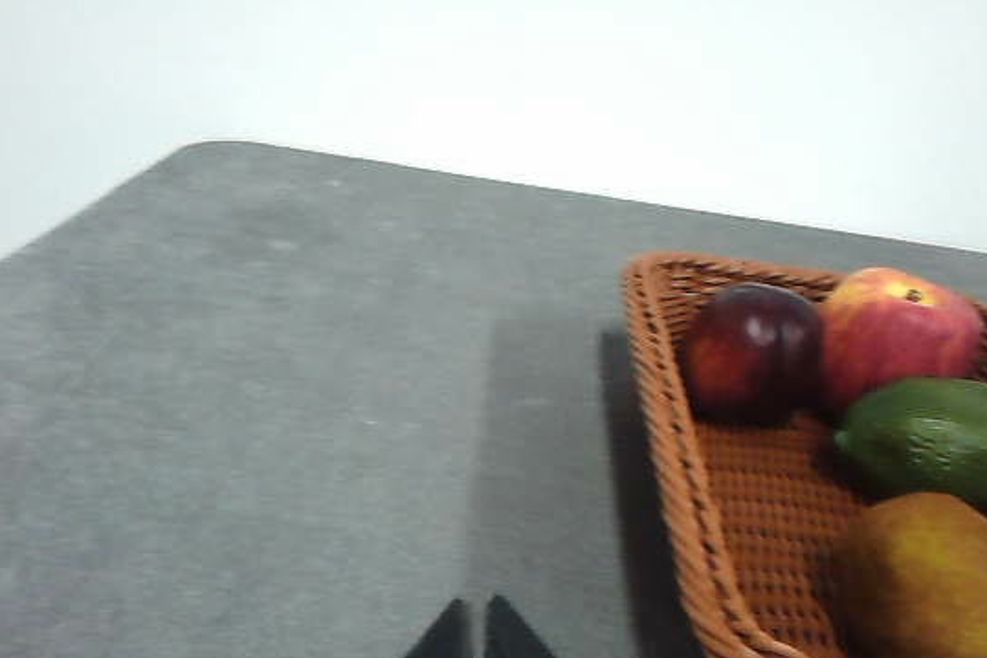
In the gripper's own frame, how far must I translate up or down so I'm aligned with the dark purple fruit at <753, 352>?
Down 28 millimetres.

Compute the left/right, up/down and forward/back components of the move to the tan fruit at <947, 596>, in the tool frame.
Right 135 millimetres, down 62 millimetres, forward 106 millimetres.

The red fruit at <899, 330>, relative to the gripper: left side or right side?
Right.

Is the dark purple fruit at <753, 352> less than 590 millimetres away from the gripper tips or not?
Yes.

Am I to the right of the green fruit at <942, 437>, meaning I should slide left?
No.

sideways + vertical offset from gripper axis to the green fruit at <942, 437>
Right 179 millimetres, down 48 millimetres.

